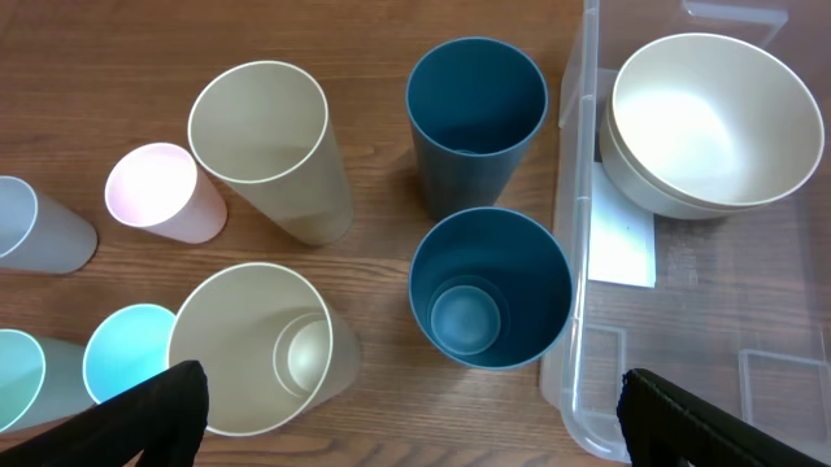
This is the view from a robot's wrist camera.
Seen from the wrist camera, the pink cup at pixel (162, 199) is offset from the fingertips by 22.3 cm left.
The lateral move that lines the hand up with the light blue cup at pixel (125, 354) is 23.5 cm left.
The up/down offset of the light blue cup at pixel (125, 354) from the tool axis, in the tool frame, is 16.3 cm down.
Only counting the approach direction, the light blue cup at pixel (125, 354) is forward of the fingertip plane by 18.8 cm.
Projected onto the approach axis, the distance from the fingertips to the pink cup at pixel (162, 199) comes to 27.1 cm.
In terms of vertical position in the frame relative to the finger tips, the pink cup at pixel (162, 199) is further up.
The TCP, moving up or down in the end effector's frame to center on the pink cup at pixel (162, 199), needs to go 6.1 cm down.
